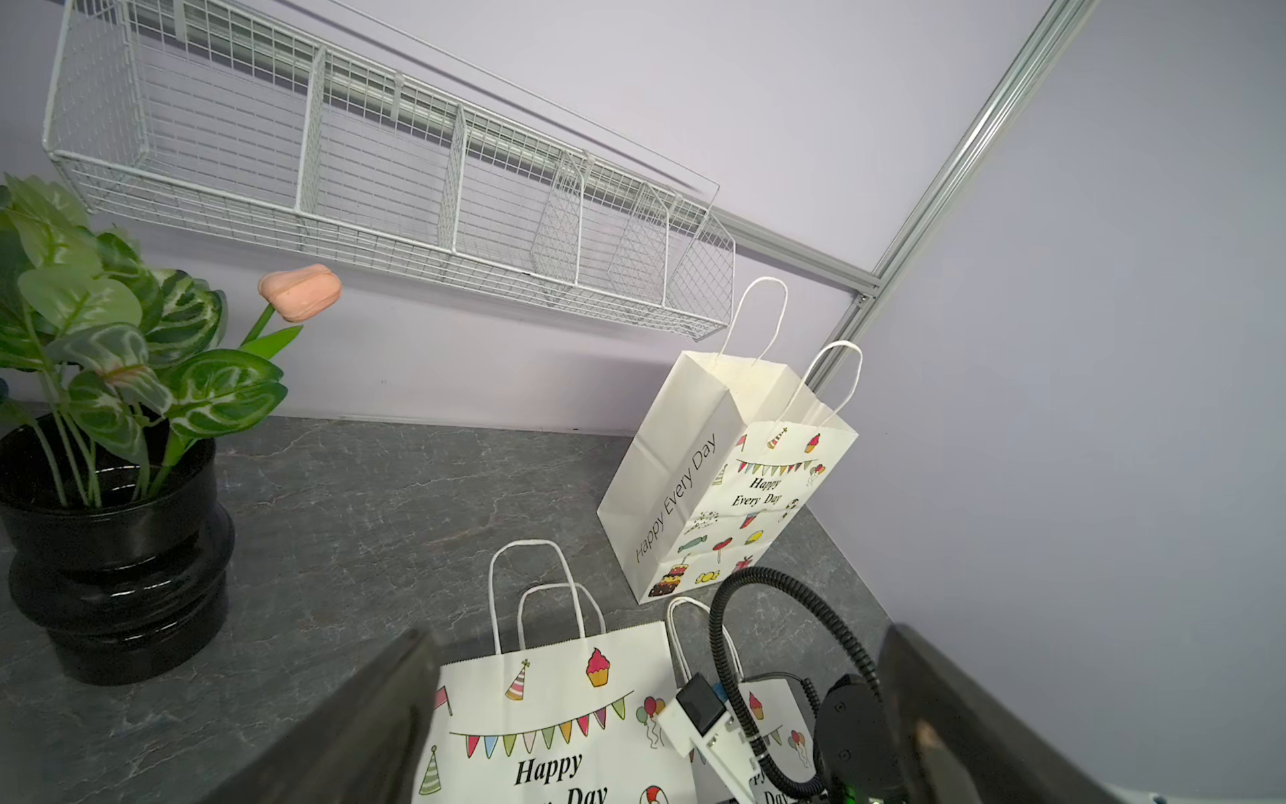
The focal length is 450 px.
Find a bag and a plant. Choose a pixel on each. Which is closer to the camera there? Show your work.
Bag: pixel (739, 445), depth ~ 47.1 cm
Plant: pixel (203, 389), depth ~ 25.8 cm
Compare the depths: 25.8 < 47.1
Closer to the camera: plant
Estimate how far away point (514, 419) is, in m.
0.738
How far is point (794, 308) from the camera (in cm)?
84.5
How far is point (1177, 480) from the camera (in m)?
0.537
